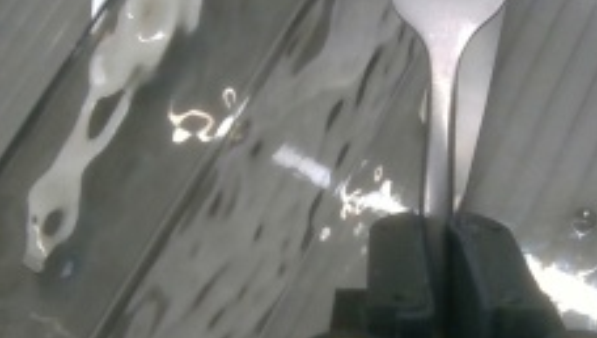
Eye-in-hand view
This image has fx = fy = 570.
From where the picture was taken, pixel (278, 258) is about 7.0 inches away.
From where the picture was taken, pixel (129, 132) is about 6.4 inches away.
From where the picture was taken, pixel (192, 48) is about 6.7 inches away.
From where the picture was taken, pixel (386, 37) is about 6.8 inches away.
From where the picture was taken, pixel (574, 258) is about 6.4 inches away.
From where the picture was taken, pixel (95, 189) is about 6.3 inches away.
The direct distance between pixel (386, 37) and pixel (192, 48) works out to 2.2 inches.
